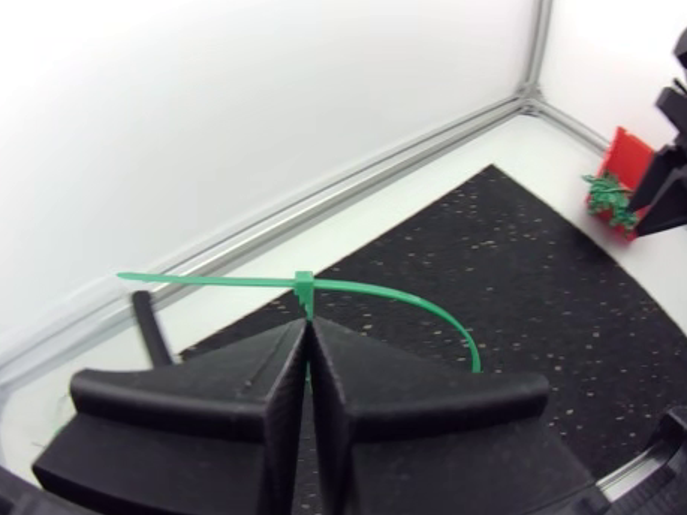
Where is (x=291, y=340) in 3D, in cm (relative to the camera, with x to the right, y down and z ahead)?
(-1.2, 2.0, 7.8)

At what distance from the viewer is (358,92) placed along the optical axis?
448mm

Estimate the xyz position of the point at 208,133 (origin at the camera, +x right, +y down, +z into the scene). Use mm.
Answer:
(-152, -140, 346)

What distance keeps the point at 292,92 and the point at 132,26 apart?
213 millimetres

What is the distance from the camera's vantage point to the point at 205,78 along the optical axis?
29.8 centimetres

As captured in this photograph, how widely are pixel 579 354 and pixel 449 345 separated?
0.619 ft

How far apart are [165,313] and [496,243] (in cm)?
47.6

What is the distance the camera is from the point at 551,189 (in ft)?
1.85

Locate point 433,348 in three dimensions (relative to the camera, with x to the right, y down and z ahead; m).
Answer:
(0.104, 0.104, 0.370)

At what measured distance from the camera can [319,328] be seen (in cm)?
9.0

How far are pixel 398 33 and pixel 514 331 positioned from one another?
1.433ft

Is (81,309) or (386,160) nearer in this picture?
(81,309)

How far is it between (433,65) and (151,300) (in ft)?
1.80

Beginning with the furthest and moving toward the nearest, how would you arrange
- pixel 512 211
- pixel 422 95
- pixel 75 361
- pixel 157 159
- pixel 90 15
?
pixel 422 95 > pixel 512 211 > pixel 75 361 > pixel 157 159 > pixel 90 15

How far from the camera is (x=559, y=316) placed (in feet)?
1.27

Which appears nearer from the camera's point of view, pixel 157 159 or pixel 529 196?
pixel 157 159

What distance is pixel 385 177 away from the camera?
55.3 centimetres

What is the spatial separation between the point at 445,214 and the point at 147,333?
435 mm

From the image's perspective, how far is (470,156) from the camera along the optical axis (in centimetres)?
62.3

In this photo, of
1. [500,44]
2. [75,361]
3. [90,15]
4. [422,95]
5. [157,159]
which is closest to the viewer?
[90,15]

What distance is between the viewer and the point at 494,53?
1.944 feet

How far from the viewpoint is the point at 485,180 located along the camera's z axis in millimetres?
556
